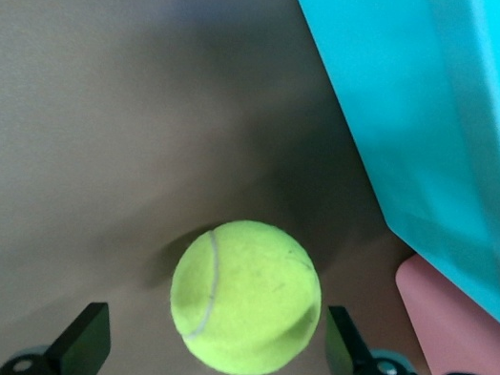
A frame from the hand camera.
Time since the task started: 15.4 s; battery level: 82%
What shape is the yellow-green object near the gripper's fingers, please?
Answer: Round, like a sphere
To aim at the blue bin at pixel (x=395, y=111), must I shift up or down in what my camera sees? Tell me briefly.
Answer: The answer is up.
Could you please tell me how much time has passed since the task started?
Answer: 15.4 s
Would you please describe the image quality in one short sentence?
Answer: The image is slightly soft and grainy.
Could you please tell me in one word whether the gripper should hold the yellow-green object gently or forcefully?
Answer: Gently
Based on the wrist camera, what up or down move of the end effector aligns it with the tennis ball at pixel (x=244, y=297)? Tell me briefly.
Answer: A correction of 18 mm up.
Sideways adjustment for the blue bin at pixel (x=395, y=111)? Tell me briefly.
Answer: 66 mm to the right, roughly.
